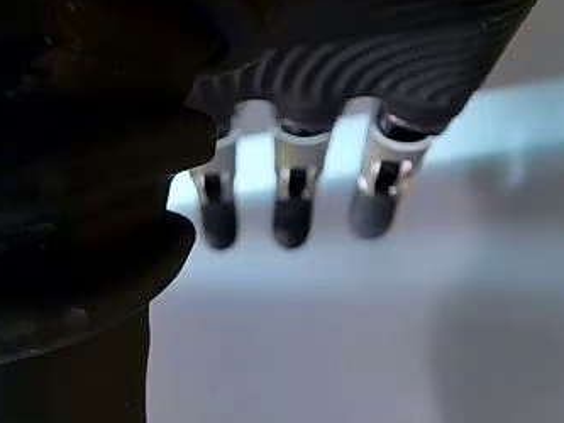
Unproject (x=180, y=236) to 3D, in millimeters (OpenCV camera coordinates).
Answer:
(-15, 4, 74)

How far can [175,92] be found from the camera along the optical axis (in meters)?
0.066

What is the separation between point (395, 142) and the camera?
193mm

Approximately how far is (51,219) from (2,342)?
0.049 ft

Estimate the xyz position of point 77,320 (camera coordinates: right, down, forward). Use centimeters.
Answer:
(-2.4, 1.3, 5.7)

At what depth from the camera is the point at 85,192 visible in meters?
0.055

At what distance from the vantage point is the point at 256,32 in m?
0.070

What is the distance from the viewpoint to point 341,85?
0.102 metres

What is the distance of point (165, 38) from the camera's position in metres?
0.061

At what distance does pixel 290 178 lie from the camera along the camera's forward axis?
0.604ft

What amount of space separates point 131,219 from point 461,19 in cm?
5.8

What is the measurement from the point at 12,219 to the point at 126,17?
24mm

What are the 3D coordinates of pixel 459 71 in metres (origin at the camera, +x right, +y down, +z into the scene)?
(0.031, -0.024, 0.101)

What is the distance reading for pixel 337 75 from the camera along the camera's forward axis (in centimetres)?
9.9

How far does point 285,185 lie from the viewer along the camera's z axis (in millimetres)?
190

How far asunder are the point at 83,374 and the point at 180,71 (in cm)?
4.2

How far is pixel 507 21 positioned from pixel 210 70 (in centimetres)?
4.7
